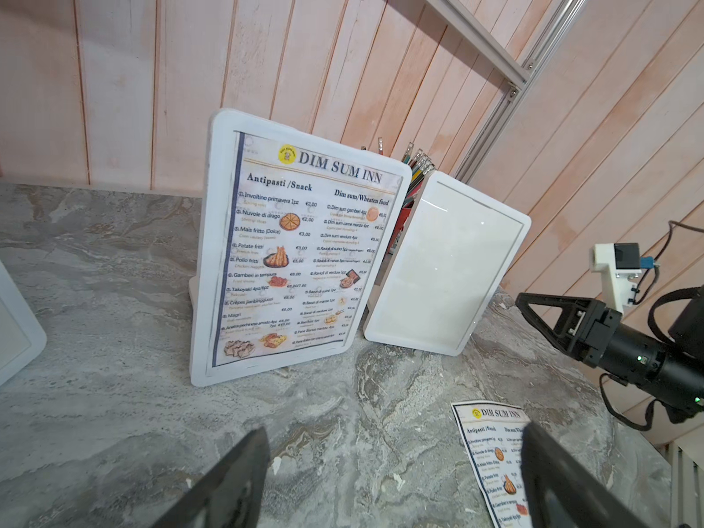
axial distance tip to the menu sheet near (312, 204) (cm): 17
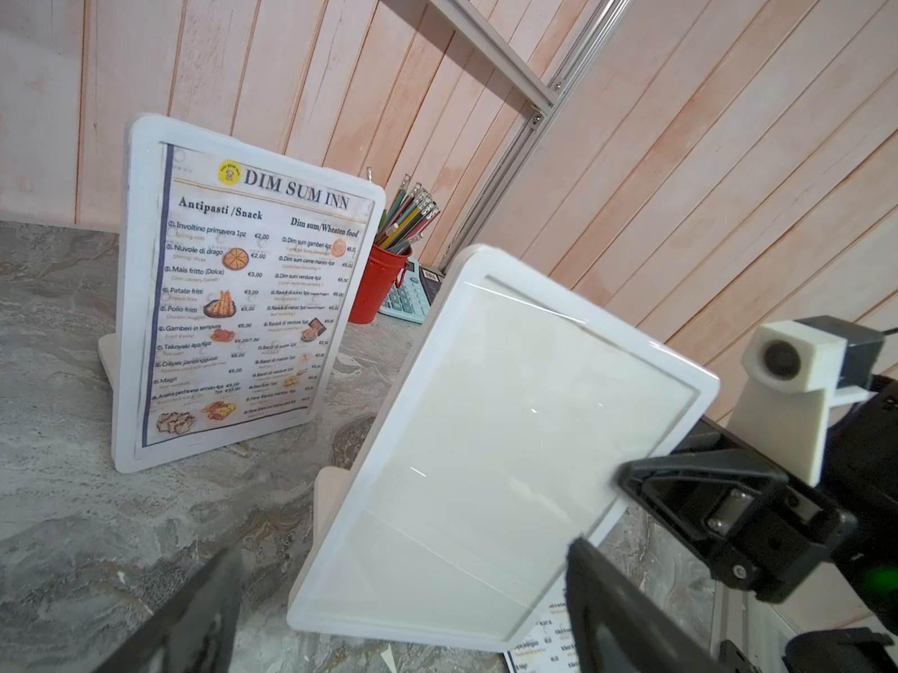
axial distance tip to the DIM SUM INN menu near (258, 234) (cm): 18
